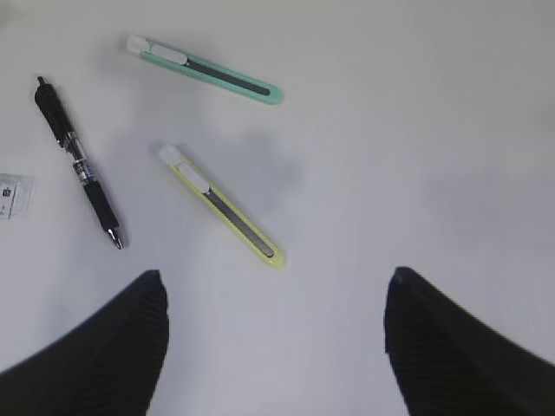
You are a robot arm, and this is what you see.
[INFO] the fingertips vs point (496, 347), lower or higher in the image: higher
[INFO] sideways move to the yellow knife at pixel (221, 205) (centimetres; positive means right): -3.8
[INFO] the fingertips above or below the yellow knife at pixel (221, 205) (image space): below
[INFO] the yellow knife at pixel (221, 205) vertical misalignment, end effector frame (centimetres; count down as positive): 7.3
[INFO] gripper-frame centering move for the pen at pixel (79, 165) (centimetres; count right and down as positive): [-14.2, 4.2]
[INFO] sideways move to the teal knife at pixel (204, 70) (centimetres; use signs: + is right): -5.2
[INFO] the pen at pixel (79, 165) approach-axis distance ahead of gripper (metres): 0.203
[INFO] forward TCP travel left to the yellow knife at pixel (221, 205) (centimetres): 19.6
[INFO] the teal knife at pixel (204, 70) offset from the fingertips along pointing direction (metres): 0.257
